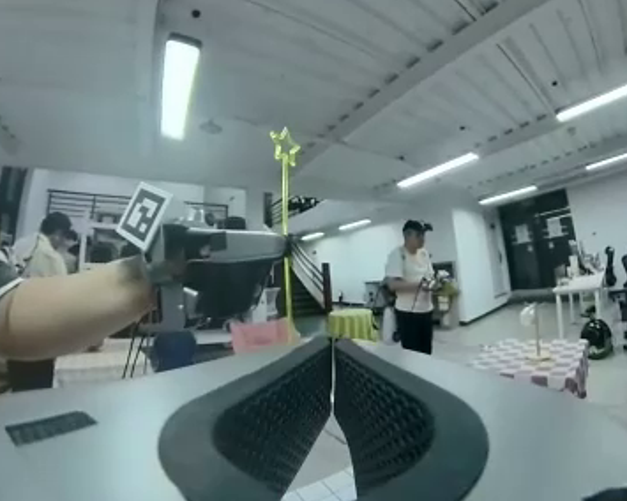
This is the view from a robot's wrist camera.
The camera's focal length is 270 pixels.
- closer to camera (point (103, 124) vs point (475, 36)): point (475, 36)
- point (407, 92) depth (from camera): 6.1 ft
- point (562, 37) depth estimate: 3.9 ft
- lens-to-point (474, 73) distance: 5.9 ft
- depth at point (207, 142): 9.8 ft
